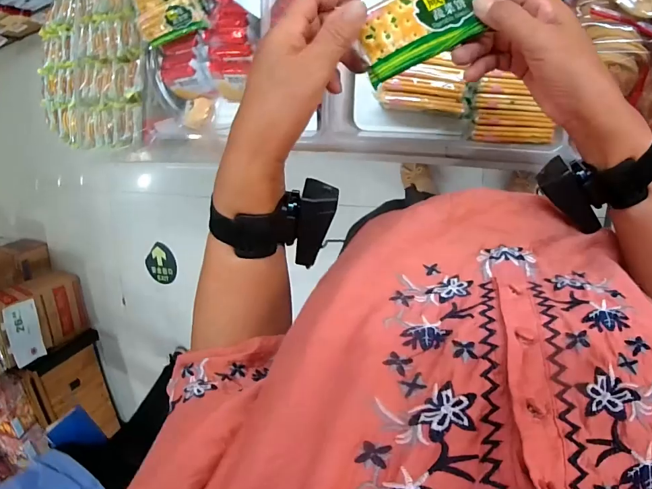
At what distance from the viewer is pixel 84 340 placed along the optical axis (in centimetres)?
190.2

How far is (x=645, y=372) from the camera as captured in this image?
0.508ft

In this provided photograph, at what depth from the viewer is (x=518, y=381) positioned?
17.4cm

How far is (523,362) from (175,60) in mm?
594

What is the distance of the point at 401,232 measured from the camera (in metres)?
0.308

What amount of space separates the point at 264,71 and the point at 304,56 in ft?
0.097

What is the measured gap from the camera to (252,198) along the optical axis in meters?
0.295

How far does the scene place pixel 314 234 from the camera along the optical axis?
0.340 m

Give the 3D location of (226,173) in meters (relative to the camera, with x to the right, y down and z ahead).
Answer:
(-0.073, -0.049, 0.292)

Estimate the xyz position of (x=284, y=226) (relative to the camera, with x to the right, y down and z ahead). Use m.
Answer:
(-0.033, -0.014, 0.327)

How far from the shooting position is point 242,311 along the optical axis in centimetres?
33.2

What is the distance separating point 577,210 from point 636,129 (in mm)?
89

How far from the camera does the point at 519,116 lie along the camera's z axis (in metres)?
0.426

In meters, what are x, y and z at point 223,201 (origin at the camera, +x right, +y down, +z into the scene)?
(-0.076, -0.030, 0.298)

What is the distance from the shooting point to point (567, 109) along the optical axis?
0.249 metres
